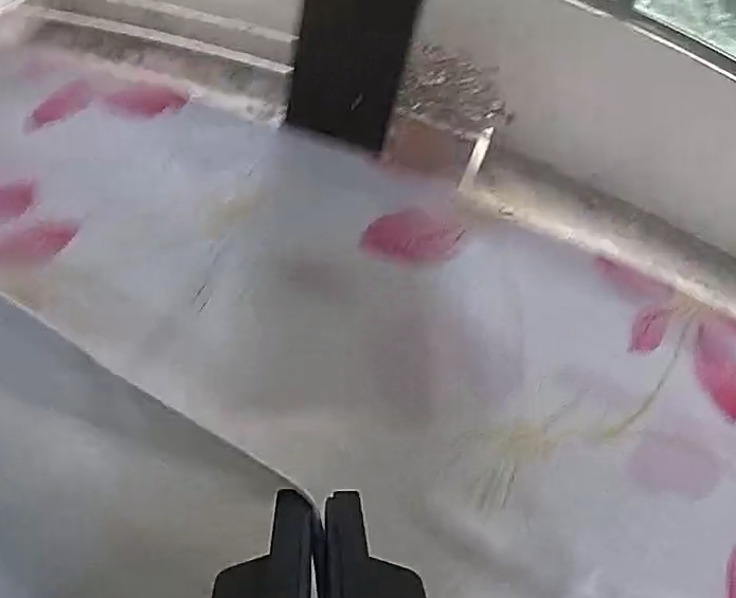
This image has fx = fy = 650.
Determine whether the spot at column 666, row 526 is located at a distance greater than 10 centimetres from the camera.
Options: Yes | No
Yes

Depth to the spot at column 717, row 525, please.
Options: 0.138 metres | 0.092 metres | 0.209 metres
0.209 metres

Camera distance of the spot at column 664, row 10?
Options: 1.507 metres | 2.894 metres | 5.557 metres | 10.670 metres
1.507 metres

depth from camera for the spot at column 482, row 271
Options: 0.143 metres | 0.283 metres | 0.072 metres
0.283 metres

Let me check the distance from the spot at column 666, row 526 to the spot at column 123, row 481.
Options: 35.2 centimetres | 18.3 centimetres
18.3 centimetres

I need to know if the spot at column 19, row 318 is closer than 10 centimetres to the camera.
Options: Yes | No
No

